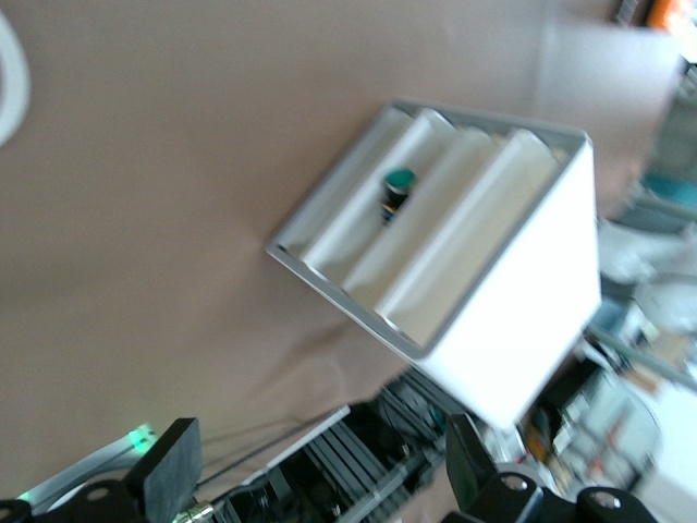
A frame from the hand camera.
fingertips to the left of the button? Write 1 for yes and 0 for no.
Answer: 1
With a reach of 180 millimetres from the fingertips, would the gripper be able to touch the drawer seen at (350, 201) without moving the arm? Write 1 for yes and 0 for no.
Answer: 0
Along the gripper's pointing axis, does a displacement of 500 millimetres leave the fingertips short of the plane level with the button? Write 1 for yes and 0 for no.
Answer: 0
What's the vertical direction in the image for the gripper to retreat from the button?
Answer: down
